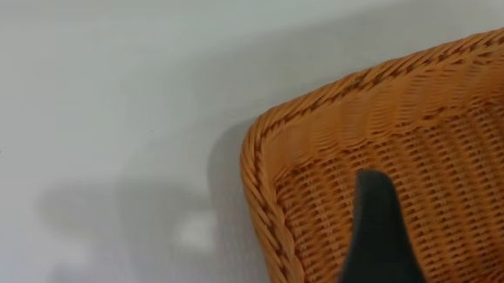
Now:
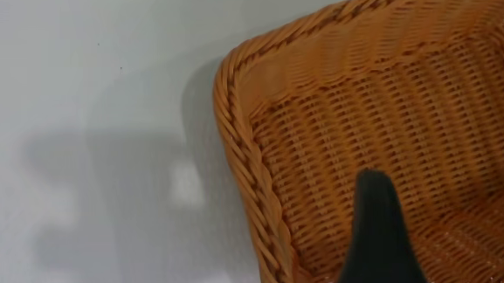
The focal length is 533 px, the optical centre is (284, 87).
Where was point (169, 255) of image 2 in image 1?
out of view
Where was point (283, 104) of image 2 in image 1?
[306, 167]
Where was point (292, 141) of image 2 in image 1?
[314, 204]
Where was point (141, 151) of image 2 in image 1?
[167, 212]
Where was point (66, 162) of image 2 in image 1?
[96, 223]
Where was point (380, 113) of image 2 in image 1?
[401, 176]
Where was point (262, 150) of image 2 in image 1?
[285, 213]
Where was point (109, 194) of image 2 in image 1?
[135, 255]
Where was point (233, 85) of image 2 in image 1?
[260, 150]
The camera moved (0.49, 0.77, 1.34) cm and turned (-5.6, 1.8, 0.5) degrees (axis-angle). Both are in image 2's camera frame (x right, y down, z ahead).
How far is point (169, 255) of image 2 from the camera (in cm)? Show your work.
In image 1: out of view, so can't triangulate
Depth by eye ~ 36.0 cm
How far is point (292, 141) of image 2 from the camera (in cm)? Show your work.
In image 1: (314, 204)
Lens distortion: small
Without the rotation = (314, 204) rotated by (5.6, -1.8, -0.5) degrees = (298, 150)
Shift in y = 150 - 141 = 9 px, too small to triangulate
Depth by eye ~ 38.5 cm
